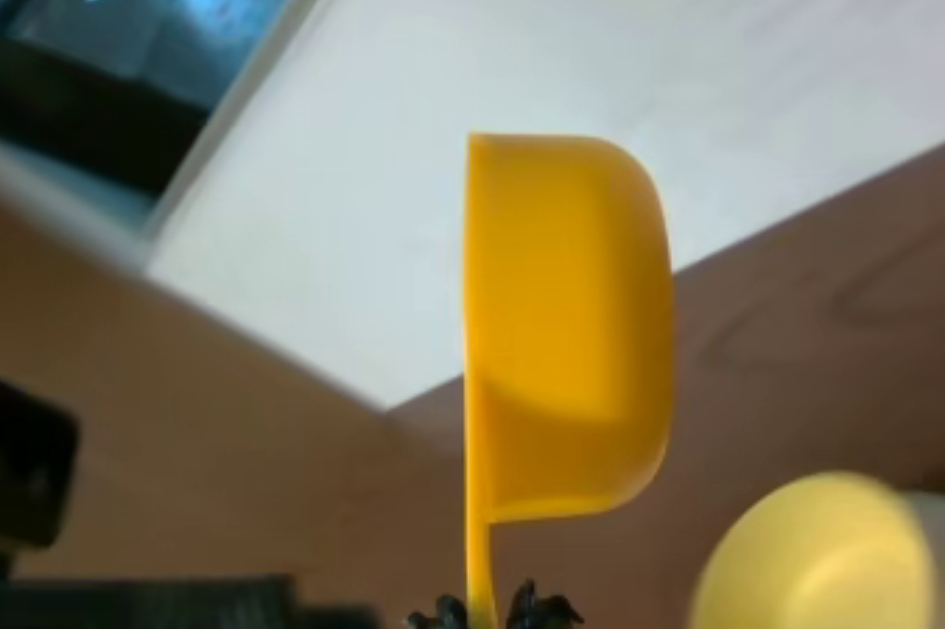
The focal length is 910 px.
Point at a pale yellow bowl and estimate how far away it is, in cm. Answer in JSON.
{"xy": [831, 624], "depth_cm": 40.9}
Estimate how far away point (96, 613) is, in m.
0.182
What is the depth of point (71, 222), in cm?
105.1
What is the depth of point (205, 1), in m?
0.745
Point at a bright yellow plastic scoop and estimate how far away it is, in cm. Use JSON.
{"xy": [566, 236], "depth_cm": 12.4}
